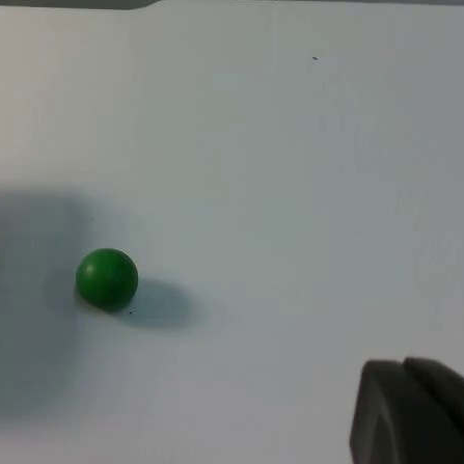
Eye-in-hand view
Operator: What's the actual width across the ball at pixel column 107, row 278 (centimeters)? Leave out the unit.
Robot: 4.3
